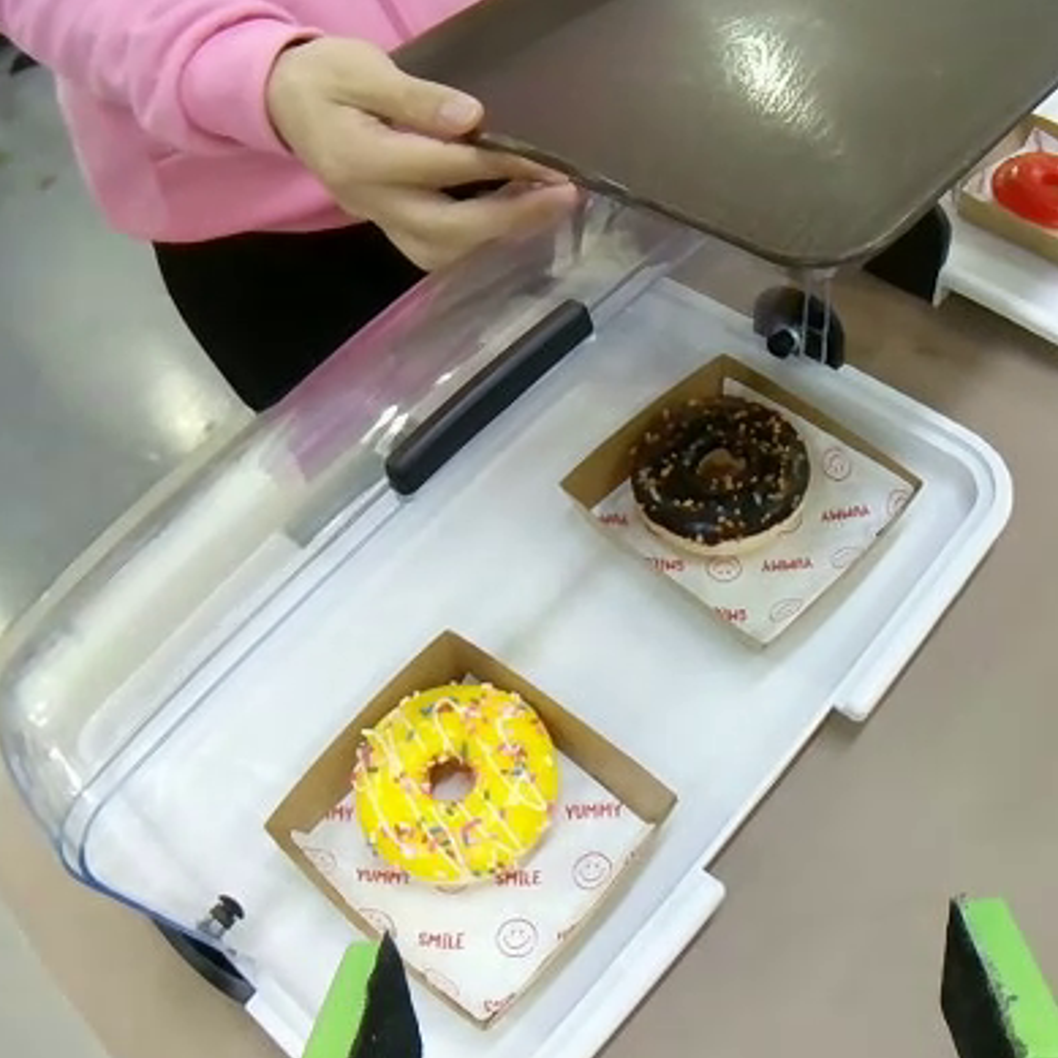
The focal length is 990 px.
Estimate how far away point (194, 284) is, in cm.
74.1
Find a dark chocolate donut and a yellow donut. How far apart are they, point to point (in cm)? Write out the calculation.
Dark chocolate donut: at (719, 463), depth ≈ 50.6 cm
Yellow donut: at (482, 732), depth ≈ 43.3 cm
Offset across the image ≈ 17.3 cm
Depth offset = 50.6 - 43.3 = 7.3 cm
Distance = √(offset across the image² + depth offset²) = √(17.3² + 7.3²) = 18.8 cm
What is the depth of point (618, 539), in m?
0.50
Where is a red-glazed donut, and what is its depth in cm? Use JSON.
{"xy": [1051, 191], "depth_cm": 59.7}
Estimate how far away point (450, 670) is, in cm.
46.7
